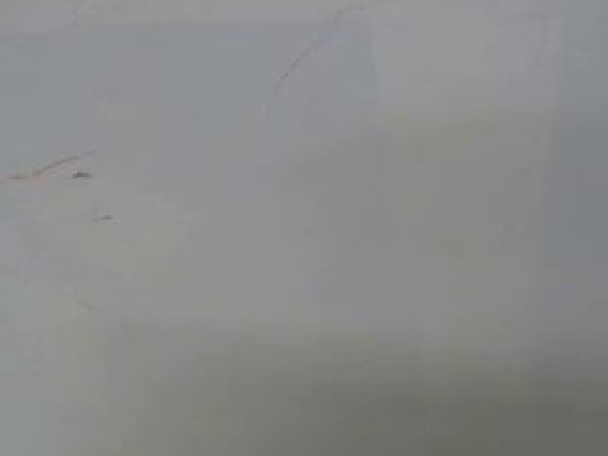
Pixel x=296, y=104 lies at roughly 26.3 centimetres from the camera.
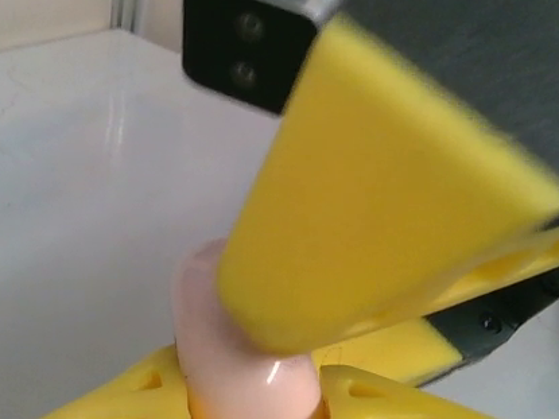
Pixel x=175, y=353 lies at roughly 8.4 centimetres from the camera.
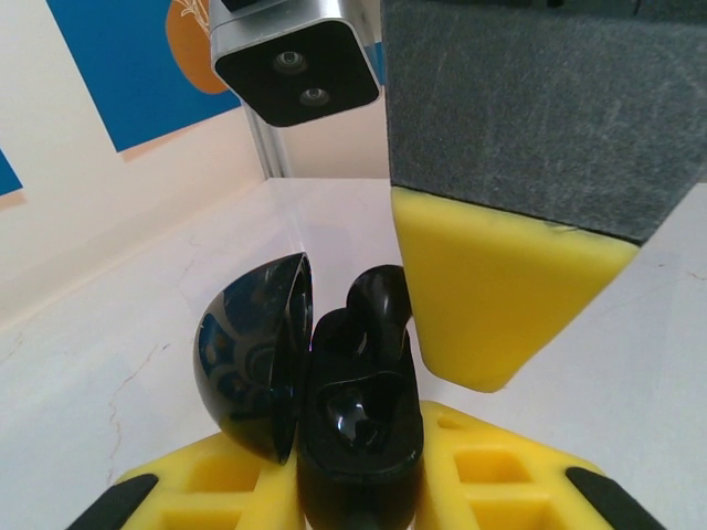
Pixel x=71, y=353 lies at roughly 41.3 centimetres from the camera.
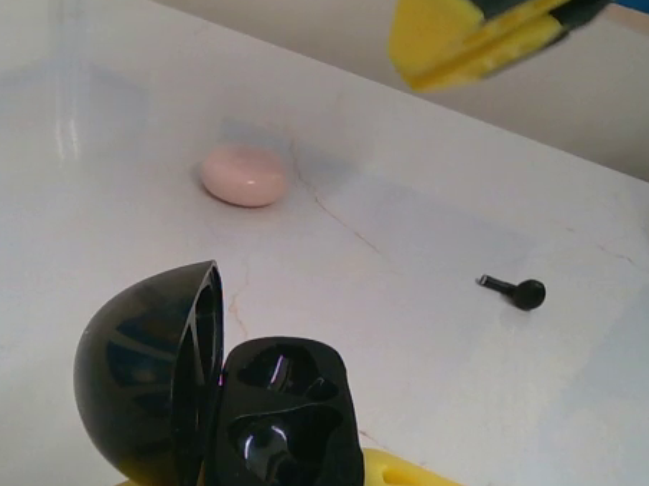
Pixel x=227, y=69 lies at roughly 50.3 centimetres from the camera.
